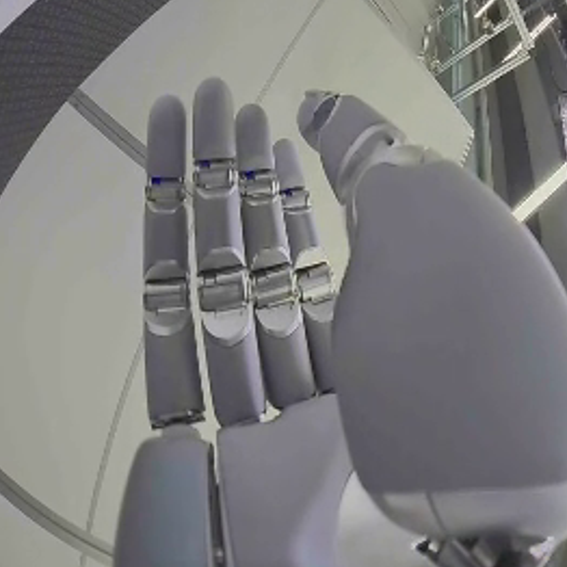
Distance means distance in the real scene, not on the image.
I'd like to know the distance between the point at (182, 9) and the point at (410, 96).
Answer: 120.0 centimetres or so.
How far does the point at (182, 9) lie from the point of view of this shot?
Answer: 91.1 centimetres.
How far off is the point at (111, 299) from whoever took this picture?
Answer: It's about 105.0 centimetres away.
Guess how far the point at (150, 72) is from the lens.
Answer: Roughly 90.8 centimetres.
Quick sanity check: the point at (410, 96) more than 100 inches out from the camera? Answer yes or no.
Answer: no
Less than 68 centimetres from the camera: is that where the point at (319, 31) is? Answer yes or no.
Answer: no
